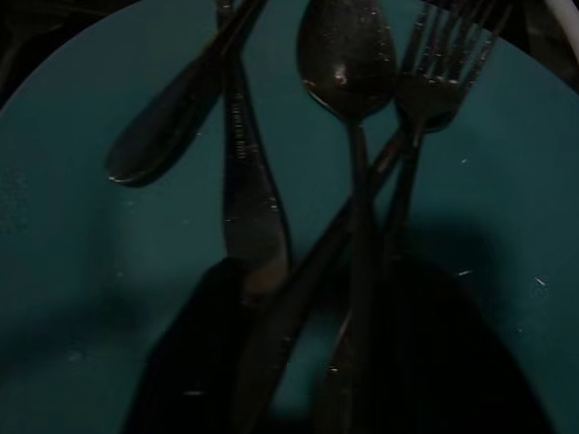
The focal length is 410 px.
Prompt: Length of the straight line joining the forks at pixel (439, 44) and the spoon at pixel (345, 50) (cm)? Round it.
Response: About 4 cm.

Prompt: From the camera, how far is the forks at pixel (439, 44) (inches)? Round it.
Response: About 6 in.

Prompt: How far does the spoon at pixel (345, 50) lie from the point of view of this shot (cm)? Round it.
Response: About 16 cm.

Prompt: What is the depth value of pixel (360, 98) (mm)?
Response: About 152 mm.

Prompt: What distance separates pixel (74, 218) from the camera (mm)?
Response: About 119 mm.

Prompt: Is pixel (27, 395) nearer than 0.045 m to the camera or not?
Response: No.

